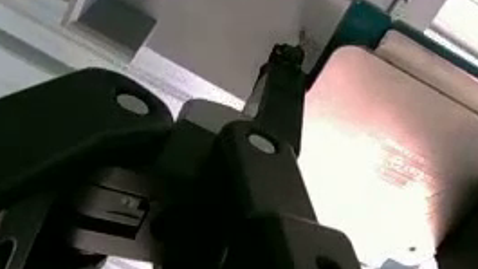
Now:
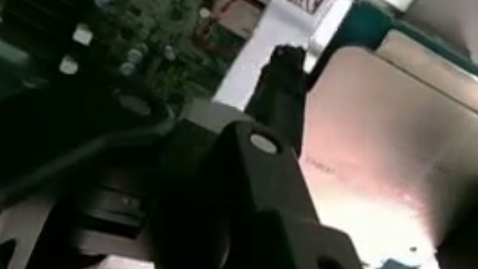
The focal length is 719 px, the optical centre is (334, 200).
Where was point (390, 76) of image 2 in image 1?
moved
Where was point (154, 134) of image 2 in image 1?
on the gripper
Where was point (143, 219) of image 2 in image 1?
on the gripper
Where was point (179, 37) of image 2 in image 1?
out of view
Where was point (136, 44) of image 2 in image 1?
out of view
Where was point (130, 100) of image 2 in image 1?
on the gripper
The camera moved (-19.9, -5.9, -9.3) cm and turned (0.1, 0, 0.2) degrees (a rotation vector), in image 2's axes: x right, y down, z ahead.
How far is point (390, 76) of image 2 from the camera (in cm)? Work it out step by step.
Same point in image 1: it moved, so can't triangulate
Depth ≈ 13.4 cm
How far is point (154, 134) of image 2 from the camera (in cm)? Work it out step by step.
Same point in image 1: it moves with the camera, so can't triangulate
Depth ≈ 10.3 cm
